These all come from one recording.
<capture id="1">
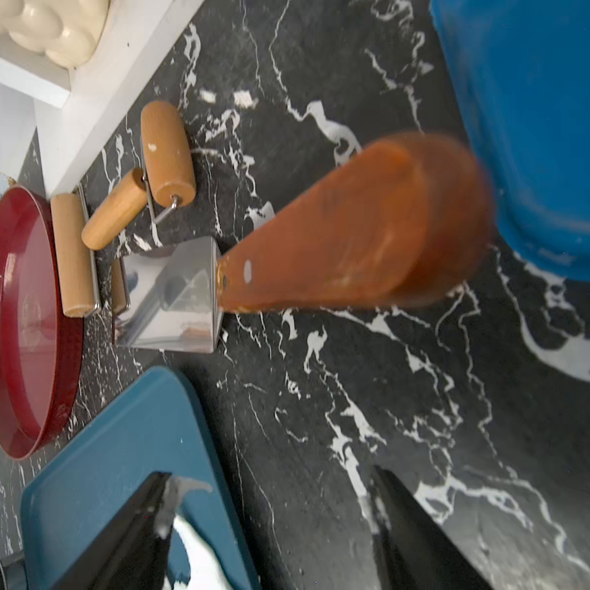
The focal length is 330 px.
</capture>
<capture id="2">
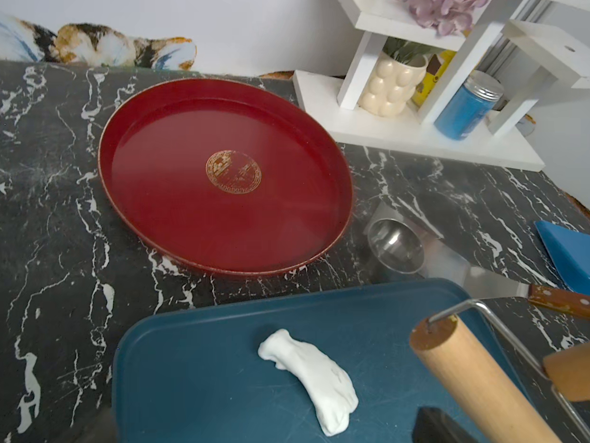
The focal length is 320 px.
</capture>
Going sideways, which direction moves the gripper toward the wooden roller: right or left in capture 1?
Left
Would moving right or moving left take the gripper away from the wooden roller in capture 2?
Left
